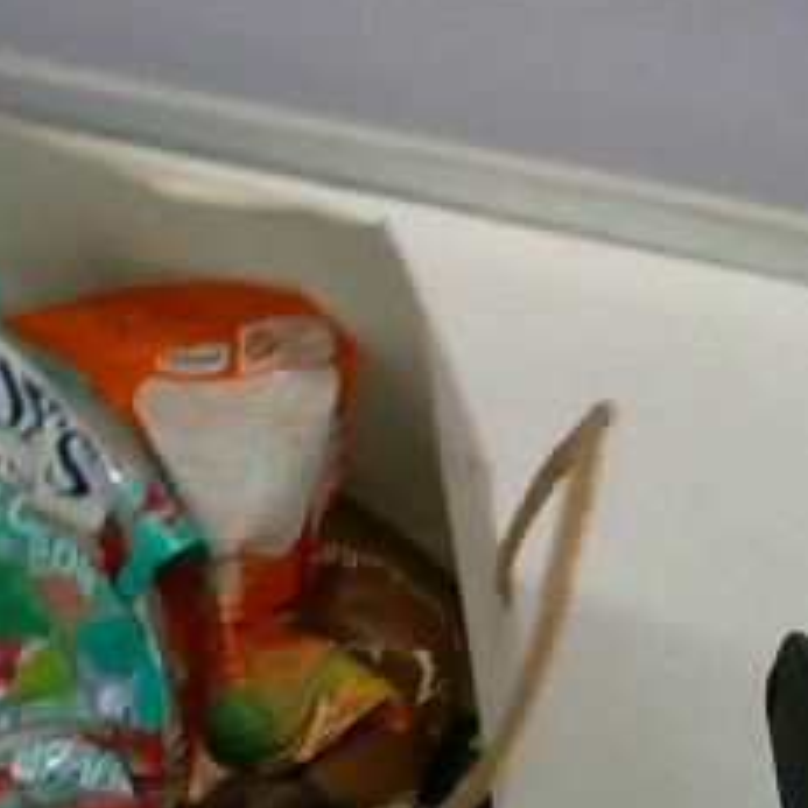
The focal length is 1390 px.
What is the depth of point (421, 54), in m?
0.626
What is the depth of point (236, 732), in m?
0.368
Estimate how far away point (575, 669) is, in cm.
55.7
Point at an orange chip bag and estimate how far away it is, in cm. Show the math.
Location: (229, 376)
Edge pixels: (157, 284), (364, 720)
Apparent size = sqrt((364 - 157)**2 + (720 - 284)**2) = 483 px
True size ~ 13.9 cm
Depth = focal length * true size / apparent size = 1390 * 13.9 / 483 = 40.0 cm
